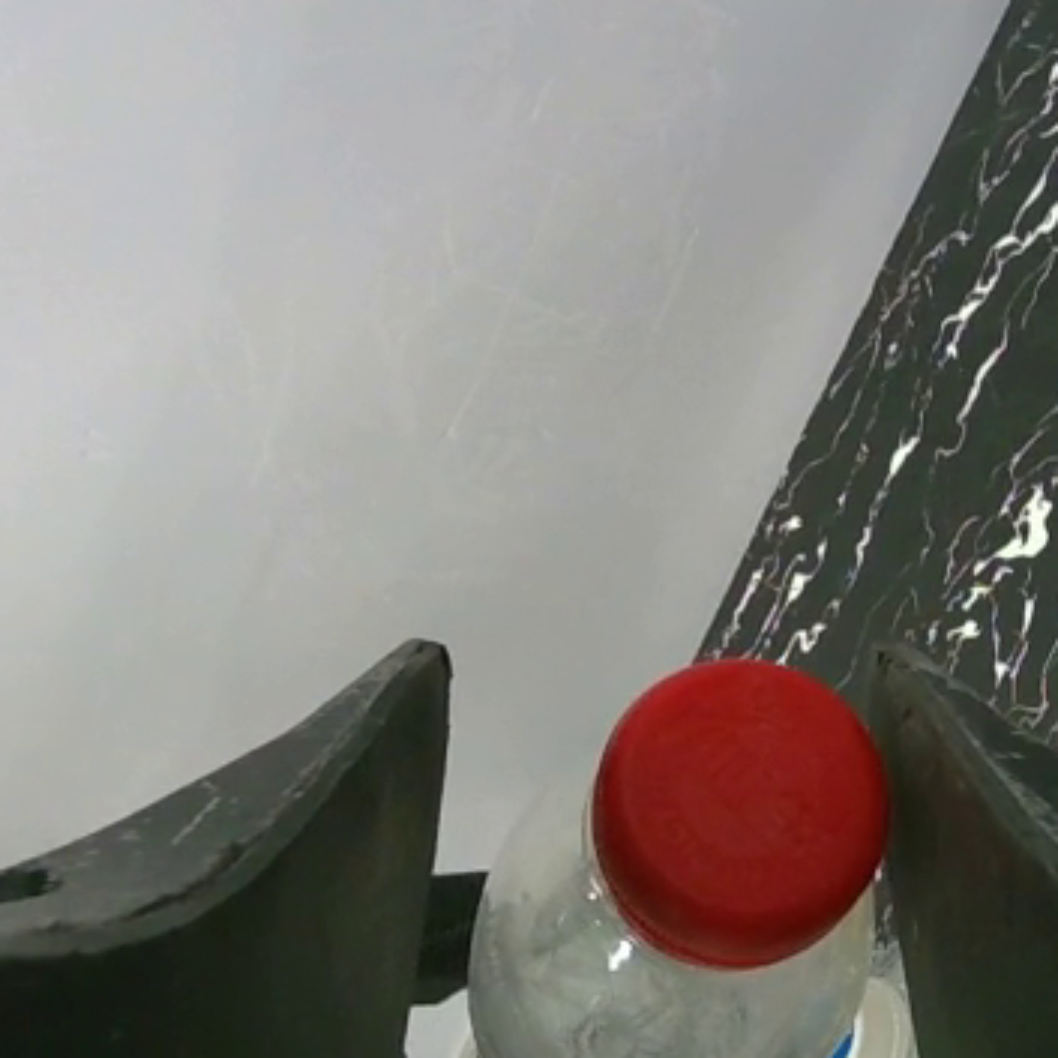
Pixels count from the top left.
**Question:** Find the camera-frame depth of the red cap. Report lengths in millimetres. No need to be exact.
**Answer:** 120 mm

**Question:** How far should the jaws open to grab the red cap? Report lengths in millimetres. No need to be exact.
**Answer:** 30 mm

